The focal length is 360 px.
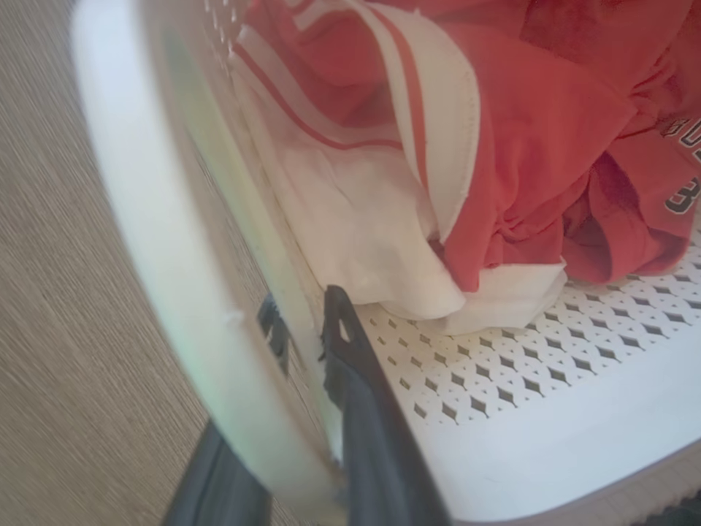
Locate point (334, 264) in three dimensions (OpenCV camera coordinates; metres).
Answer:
(-0.007, 0.000, 0.150)

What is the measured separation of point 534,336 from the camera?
17.7 cm

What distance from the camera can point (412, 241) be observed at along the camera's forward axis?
0.465ft

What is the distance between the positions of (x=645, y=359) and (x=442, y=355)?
8.1cm

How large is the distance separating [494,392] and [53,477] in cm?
33.6

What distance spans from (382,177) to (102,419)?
27.2cm

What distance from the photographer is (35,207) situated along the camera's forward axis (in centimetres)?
19.2

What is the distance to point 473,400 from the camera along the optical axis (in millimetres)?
153

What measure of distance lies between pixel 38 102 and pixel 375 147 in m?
0.190

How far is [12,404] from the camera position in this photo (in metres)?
0.233

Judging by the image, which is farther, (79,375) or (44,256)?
(79,375)

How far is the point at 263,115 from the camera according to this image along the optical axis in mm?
133

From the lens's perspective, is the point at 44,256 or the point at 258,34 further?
the point at 44,256

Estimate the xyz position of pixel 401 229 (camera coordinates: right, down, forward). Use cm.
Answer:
(1.9, -1.3, 14.3)

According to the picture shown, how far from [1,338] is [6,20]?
0.196 meters

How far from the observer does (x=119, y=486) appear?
0.276 meters

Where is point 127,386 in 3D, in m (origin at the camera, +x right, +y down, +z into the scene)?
(-0.162, 0.090, 0.245)

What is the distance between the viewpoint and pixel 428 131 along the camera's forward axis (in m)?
0.107

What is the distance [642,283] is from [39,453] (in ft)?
1.354

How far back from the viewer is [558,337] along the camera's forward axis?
174mm

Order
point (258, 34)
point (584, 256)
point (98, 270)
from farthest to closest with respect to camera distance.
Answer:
point (98, 270) → point (584, 256) → point (258, 34)

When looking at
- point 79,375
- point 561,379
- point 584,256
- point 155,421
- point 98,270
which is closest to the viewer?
point 561,379

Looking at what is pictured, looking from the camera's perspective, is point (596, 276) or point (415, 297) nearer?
point (415, 297)
